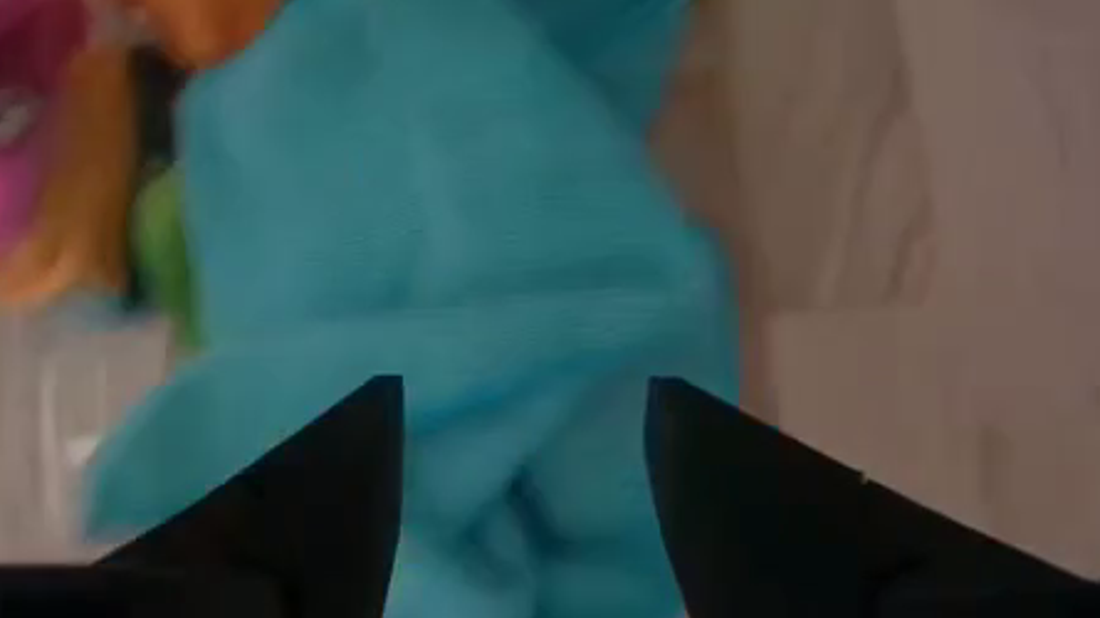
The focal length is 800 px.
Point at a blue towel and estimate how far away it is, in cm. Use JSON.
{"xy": [453, 243], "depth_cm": 21.3}
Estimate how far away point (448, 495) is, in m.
0.212
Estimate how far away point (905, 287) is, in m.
0.209
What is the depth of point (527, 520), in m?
0.226
